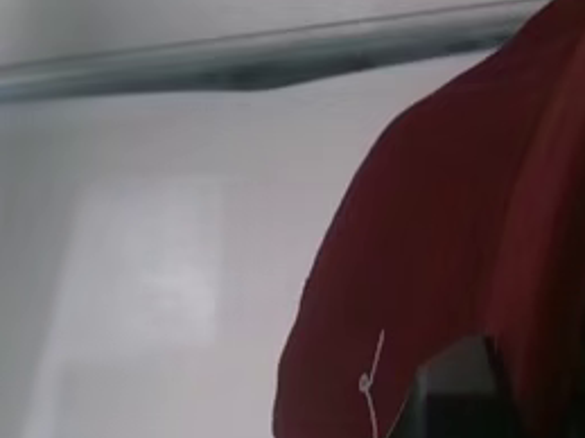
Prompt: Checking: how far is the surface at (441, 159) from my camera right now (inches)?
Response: The depth is 7.1 inches.

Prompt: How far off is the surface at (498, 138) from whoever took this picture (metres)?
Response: Around 0.170 metres.

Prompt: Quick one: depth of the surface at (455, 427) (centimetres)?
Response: Roughly 7.1 centimetres from the viewpoint.

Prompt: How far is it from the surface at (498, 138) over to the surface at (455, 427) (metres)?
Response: roughly 0.108 metres

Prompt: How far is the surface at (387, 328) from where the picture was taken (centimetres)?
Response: 16.9 centimetres from the camera.

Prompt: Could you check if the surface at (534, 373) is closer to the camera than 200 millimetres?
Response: yes

